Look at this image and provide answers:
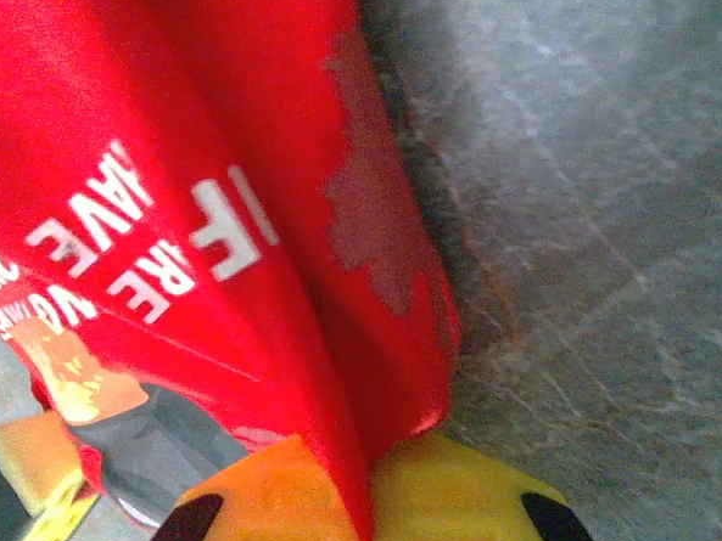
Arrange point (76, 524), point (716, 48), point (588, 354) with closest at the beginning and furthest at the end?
point (716, 48)
point (588, 354)
point (76, 524)

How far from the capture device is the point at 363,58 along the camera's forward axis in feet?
0.18

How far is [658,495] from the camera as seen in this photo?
0.07 m

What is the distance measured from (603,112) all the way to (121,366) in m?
0.08

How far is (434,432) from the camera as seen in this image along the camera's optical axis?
84mm

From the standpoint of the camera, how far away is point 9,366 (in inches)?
11.68

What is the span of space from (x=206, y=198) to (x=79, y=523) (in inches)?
8.27

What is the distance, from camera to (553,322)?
0.06 m

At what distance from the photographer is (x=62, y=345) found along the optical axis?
9.9 cm

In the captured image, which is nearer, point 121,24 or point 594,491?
point 121,24

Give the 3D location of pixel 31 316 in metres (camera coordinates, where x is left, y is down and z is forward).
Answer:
(0.066, 0.009, 0.096)

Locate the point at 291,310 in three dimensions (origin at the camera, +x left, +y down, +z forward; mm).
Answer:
(9, 5, 60)

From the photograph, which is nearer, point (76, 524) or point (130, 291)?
point (130, 291)

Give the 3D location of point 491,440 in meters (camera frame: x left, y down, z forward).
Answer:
(-0.022, 0.029, 0.080)

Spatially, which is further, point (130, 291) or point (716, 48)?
point (130, 291)

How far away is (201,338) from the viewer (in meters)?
0.07

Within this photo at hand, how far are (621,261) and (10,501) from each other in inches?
7.91

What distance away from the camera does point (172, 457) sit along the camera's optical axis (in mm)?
114

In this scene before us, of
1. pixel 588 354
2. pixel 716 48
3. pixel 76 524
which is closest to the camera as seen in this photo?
pixel 716 48

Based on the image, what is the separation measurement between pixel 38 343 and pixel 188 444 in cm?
3.9

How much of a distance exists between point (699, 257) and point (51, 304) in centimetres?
9.9

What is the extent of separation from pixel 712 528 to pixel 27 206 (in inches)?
4.15

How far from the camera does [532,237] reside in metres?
0.06
